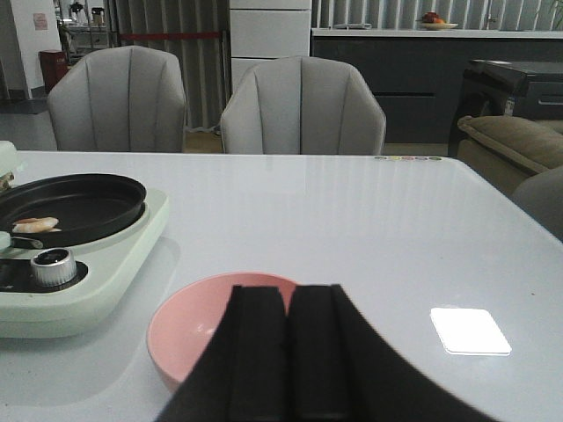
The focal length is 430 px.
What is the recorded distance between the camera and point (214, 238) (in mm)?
576

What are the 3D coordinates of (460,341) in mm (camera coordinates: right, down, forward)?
(166, 129, 400)

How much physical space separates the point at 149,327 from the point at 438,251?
38.7cm

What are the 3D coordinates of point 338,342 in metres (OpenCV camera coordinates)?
(0.012, 0.029, 0.089)

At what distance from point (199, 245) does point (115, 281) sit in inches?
7.11

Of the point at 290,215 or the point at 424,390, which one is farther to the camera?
the point at 290,215

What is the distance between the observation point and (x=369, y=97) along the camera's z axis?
1.266 meters

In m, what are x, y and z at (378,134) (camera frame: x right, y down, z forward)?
(0.285, -0.191, 1.242)

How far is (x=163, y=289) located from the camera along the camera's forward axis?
0.465 metres

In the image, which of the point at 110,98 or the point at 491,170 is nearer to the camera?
the point at 491,170

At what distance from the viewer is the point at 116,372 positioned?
1.174 feet

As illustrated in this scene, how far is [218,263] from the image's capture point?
20.37 inches

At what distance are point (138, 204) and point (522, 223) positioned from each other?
1.765 feet

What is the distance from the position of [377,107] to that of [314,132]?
20.8 cm

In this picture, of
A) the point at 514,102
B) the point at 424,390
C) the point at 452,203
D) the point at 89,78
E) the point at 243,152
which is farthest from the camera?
the point at 514,102

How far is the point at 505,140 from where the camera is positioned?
1.432 metres

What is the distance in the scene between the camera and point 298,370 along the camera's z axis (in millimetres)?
82

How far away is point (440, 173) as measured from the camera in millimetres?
839

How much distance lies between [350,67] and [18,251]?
3.649 ft

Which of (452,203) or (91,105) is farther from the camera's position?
(91,105)

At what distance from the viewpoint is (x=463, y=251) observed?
557 mm

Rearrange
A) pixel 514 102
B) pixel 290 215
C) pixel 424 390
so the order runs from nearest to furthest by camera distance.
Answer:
pixel 424 390
pixel 290 215
pixel 514 102

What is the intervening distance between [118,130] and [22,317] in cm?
140.2
